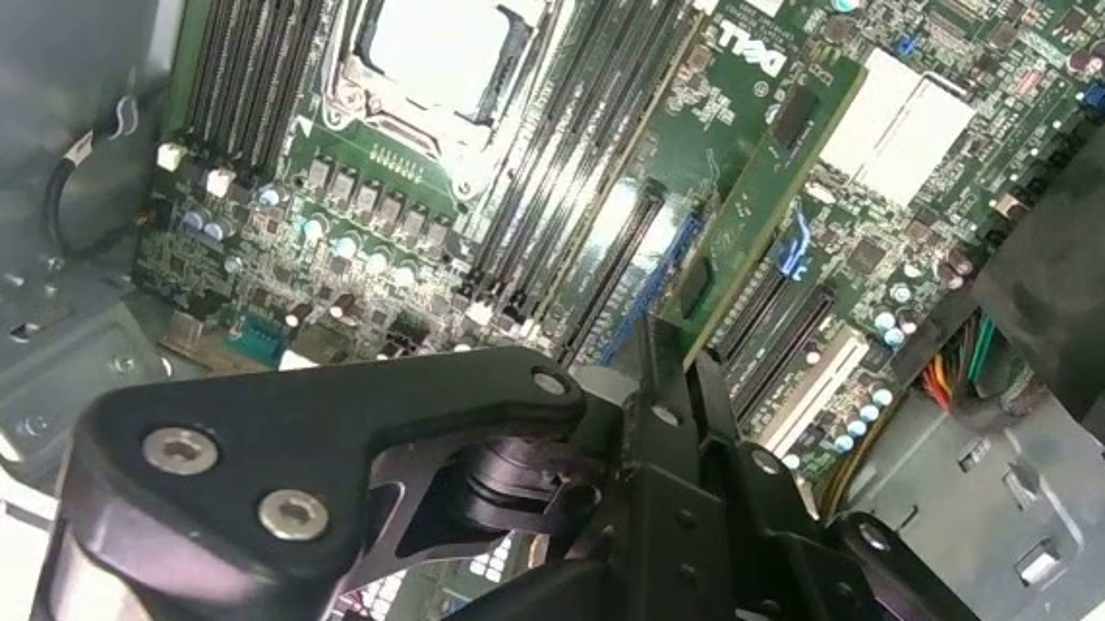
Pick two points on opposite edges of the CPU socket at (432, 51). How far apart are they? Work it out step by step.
Real size ≈ 7.3 cm
Edges: (340, 21), (533, 85)
Size in pixels = sqrt((533 - 340)^2 + (85 - 21)^2) = 203 px
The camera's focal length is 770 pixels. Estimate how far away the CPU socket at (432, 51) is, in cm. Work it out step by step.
Depth = focal length * real size / size in pixels = 770 * 7.3 / 203 = 27.7 cm
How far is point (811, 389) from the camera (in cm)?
32.5
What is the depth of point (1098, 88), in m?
0.268
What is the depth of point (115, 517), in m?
0.067
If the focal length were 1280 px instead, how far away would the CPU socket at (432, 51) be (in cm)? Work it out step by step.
Depth = focal length * real size / size in pixels = 1280 * 7.3 / 203 = 46.0 cm
